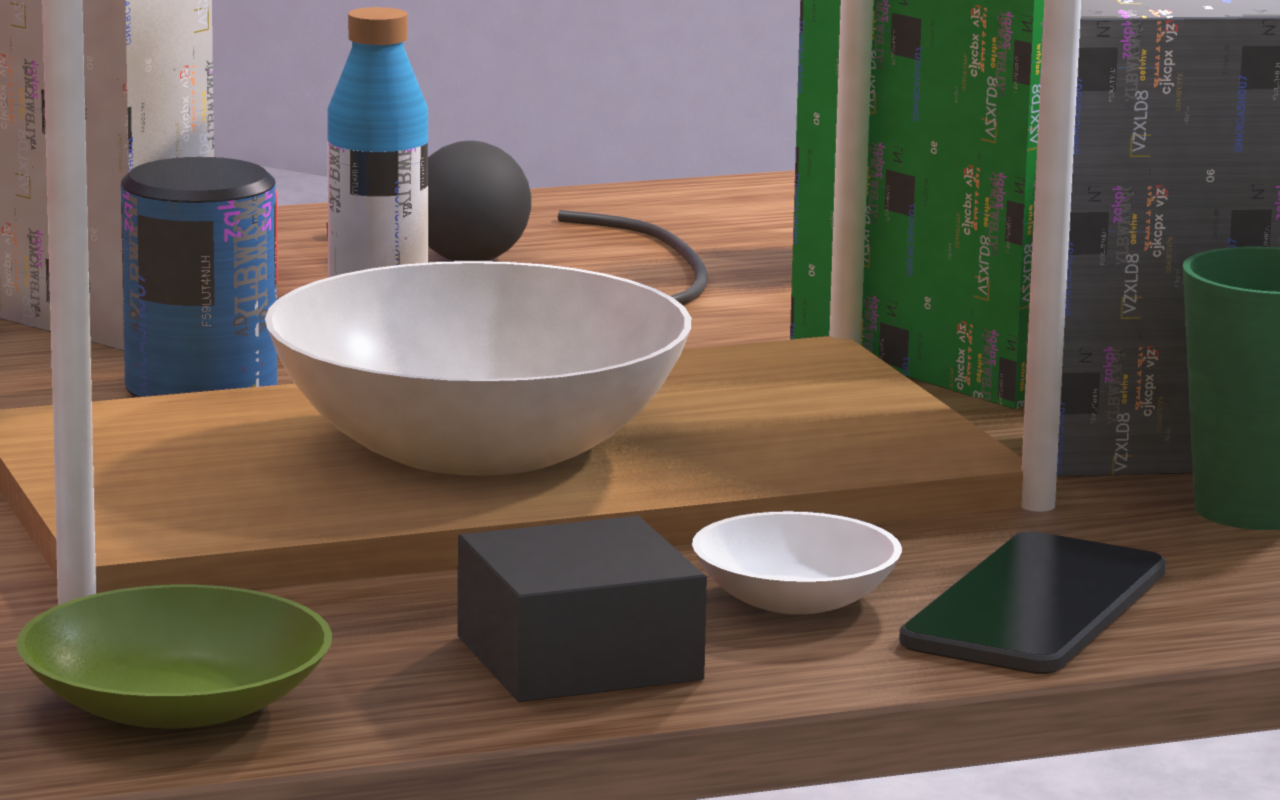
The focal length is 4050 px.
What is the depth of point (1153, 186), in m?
1.843
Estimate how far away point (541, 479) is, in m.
1.809
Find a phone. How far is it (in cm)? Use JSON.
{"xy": [1033, 602], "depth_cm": 169.5}
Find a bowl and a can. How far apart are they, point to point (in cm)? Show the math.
Bowl: at (478, 343), depth ≈ 191.7 cm
Can: at (198, 275), depth ≈ 192.6 cm
Gap across the image ≈ 13.7 cm
Depth gap = 192.6 − 191.7 = 0.9 cm
Distance = √(gap across the image² + depth gap²) = √(13.7² + 0.9²) = 13.7 cm
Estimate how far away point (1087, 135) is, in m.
1.832
